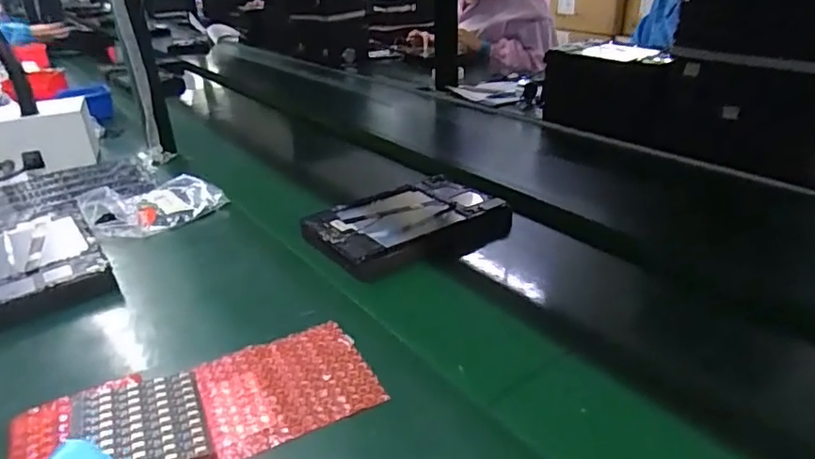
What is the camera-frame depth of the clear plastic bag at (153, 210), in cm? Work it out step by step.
Edges: (83, 218), (226, 196)
Real span across the line of sight ≈ 20.8 cm
Apparent span = sqrt((226 - 83)^2 + (218 - 196)^2) = 145 px
Focal length ≈ 560 px
Depth = focal length * real span / apparent span = 560 * 20.8 / 145 = 80.3 cm
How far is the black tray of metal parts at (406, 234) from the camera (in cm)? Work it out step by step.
Edges: (324, 254), (503, 200)
Real span across the line of sight ≈ 24.5 cm
Apparent span = sqrt((503 - 324)^2 + (254 - 200)^2) = 187 px
Depth = focal length * real span / apparent span = 560 * 24.5 / 187 = 73.4 cm
